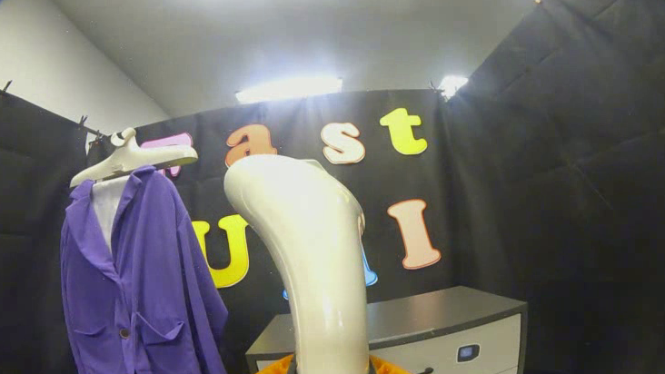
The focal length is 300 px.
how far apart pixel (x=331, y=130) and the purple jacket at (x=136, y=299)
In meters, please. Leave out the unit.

1.08

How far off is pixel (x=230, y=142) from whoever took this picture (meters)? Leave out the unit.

1.27

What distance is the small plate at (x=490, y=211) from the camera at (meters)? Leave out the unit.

small plate not visible

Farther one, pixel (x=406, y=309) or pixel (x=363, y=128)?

pixel (x=363, y=128)

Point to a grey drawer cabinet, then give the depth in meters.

(x=459, y=339), 0.40m

